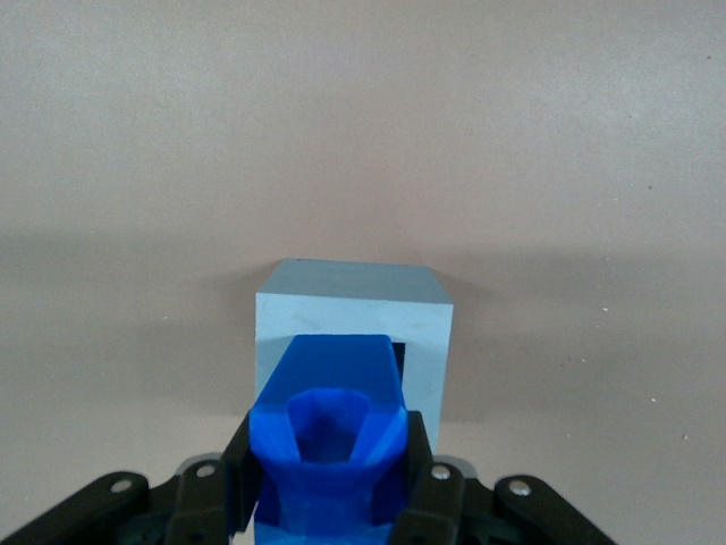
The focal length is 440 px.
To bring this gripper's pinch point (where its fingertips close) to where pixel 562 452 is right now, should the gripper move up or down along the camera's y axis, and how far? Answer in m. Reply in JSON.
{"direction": "down", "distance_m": 0.075}

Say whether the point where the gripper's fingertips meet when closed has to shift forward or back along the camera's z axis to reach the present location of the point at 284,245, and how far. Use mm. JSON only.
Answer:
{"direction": "forward", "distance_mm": 117}

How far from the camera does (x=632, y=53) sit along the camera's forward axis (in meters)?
0.251

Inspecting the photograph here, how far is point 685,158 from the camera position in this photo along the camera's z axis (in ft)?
0.870

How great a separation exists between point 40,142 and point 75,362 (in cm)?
14.0

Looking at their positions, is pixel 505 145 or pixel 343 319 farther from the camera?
pixel 505 145

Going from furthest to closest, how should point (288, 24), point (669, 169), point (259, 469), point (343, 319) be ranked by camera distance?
point (669, 169) > point (288, 24) > point (343, 319) > point (259, 469)

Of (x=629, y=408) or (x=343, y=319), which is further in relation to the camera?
(x=629, y=408)

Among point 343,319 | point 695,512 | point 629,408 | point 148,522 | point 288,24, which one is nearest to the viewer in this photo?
point 148,522

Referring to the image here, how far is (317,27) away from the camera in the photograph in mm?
243

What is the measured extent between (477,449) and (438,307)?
0.527 ft

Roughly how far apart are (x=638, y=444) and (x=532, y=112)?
245 mm

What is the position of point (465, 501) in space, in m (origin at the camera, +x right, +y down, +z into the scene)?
(0.023, 0.053, 0.101)

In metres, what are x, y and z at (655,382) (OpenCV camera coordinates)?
(0.199, 0.075, 0.300)

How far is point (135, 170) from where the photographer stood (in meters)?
0.259

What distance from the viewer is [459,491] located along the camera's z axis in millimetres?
98

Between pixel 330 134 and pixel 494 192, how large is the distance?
105mm

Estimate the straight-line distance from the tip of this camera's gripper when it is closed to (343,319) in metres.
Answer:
0.056

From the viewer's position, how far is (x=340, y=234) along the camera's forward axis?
0.889 feet

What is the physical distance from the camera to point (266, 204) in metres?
0.265

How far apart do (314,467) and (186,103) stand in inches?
8.65

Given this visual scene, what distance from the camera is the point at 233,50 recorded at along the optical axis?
0.245 meters

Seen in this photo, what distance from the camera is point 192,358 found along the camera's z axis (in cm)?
28.7

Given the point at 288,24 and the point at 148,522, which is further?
the point at 288,24

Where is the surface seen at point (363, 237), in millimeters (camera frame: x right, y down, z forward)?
(-3, -22, 272)

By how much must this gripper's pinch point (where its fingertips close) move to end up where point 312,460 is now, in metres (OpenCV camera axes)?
(-0.007, 0.003, -0.024)

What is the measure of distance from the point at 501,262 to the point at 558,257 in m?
0.037
